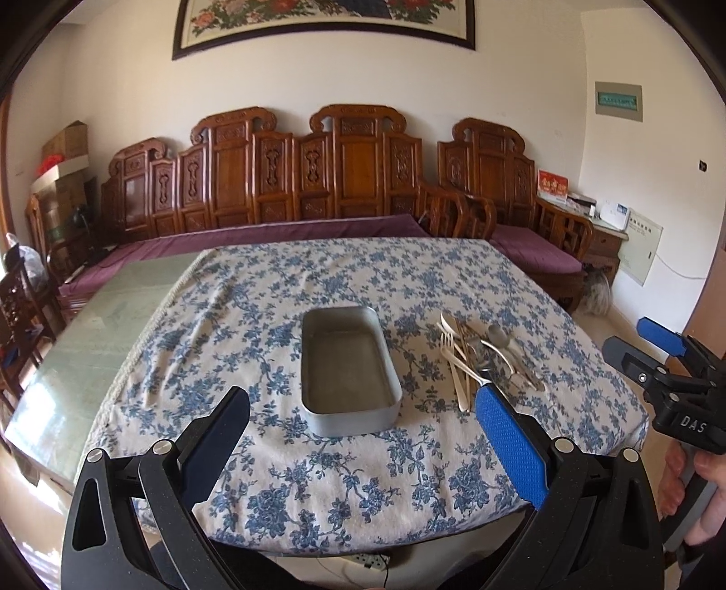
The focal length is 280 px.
1. How far away does the point at (381, 399) sit from the point where this was shot? Answer in a sentence.
From the viewpoint of this photo, the point at (381, 399) is 0.381 meters away.
2. How far away does the point at (275, 476) sit from the point where this was shot? Answer in a sentence.
From the viewpoint of this photo, the point at (275, 476) is 0.274 meters away.
3. How far away does the point at (462, 369) sit from the point where this was shot? Answer in a sentence.
From the viewpoint of this photo, the point at (462, 369) is 0.414 meters away.
4. How far away does the point at (418, 373) sit from the point where this was shot? Answer in a sentence.
From the viewpoint of this photo, the point at (418, 373) is 0.423 meters away.
5. How far away does the point at (234, 349) sit from the point where this was shot? Answer in a sentence.
From the viewpoint of this photo, the point at (234, 349) is 0.451 meters away.
6. How far away does the point at (321, 514) sit from the point where this was shot? Answer in a sentence.
From the viewpoint of this photo, the point at (321, 514) is 0.239 meters away.
7. If I'm looking through this camera, how far away is the point at (325, 245)? Tell me briefly.
The camera depth at the point at (325, 245) is 0.829 meters.
